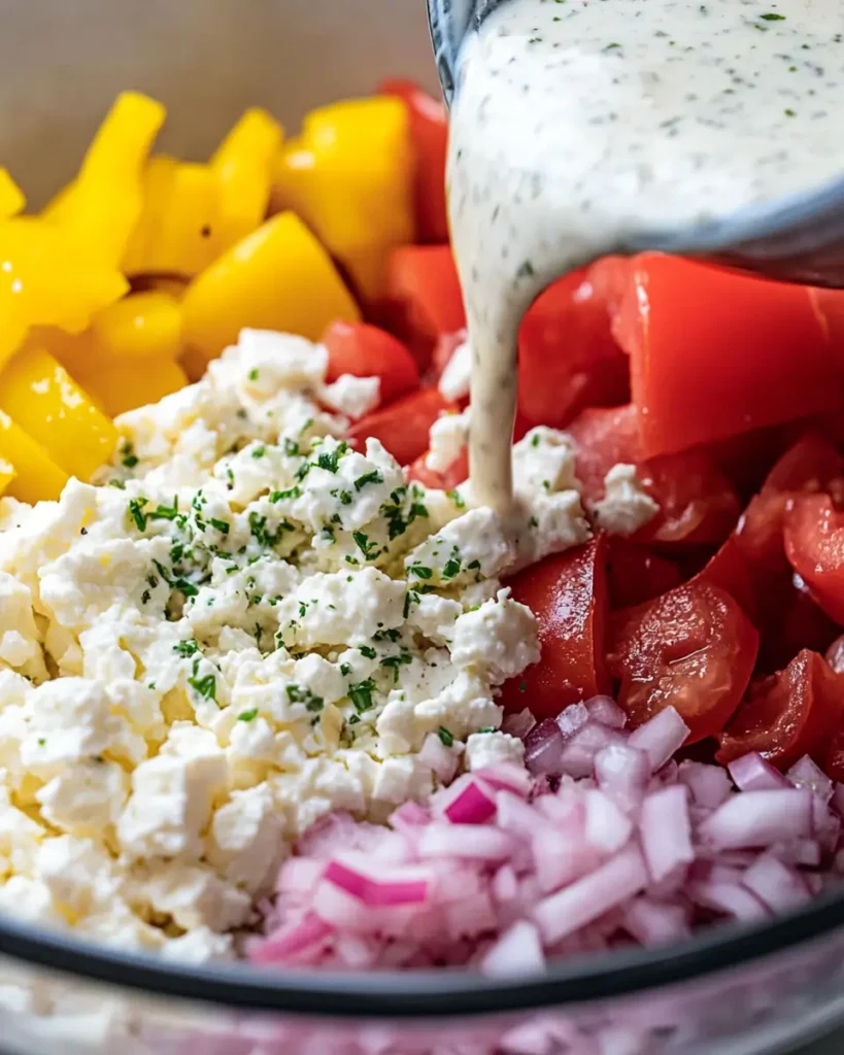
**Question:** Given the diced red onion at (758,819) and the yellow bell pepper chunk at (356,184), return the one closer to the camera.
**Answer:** the diced red onion

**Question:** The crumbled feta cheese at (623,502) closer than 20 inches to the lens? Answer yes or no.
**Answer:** yes

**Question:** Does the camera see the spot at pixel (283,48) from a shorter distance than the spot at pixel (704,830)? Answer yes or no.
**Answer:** no

